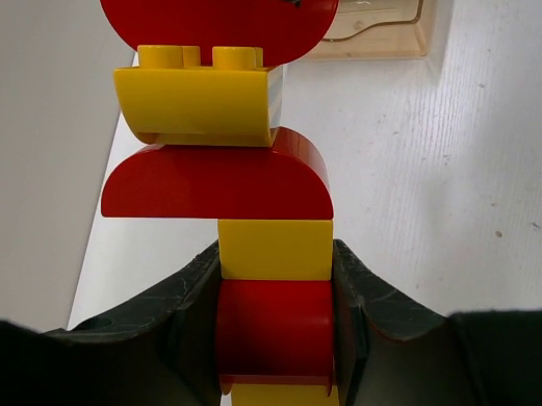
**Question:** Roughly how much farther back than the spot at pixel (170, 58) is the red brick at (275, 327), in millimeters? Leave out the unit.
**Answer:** 21

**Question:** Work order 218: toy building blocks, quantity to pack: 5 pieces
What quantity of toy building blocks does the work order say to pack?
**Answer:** 5 pieces

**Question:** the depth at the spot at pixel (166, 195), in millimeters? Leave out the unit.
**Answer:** 104

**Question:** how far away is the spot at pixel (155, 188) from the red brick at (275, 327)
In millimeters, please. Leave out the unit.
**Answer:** 48

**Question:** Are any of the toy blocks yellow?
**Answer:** Yes, some are yellow.

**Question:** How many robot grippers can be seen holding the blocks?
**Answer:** One gripper.

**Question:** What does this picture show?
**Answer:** A black gripper holds a stack of red and yellow toy blocks above a white, speckled surface, with part of a light tan tray at the top.

